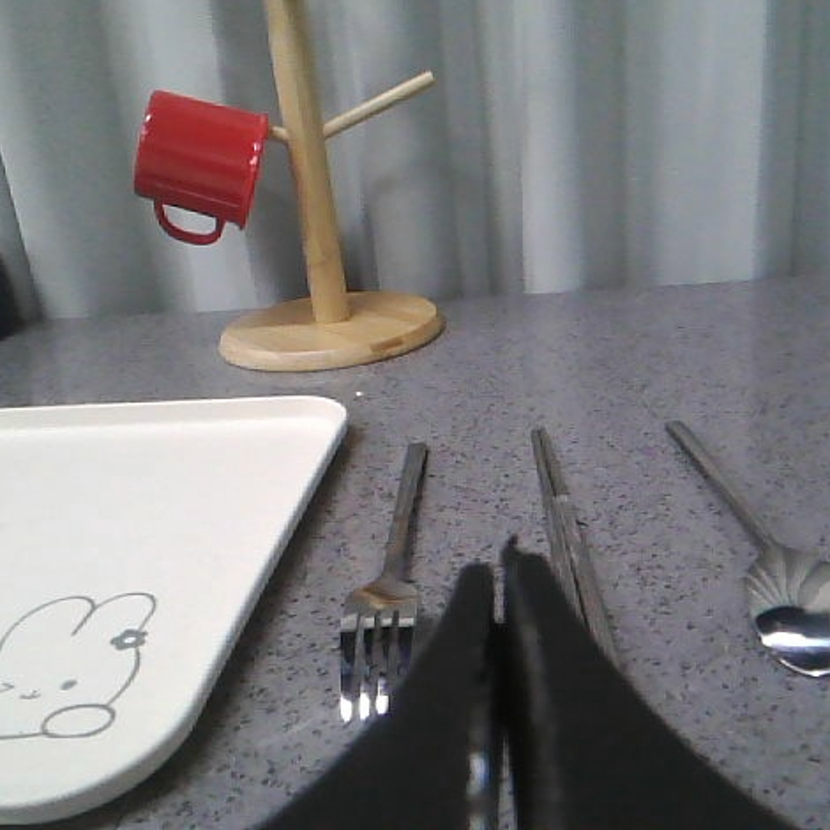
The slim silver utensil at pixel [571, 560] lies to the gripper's right.
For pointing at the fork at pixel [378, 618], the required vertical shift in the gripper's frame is down.
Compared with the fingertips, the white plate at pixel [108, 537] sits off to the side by 158 mm to the left.
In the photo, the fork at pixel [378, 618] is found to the left of the gripper.
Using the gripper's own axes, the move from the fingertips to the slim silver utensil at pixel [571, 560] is 25 mm to the right, 99 mm down and 175 mm forward.
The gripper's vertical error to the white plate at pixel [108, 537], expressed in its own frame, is 111 mm down.
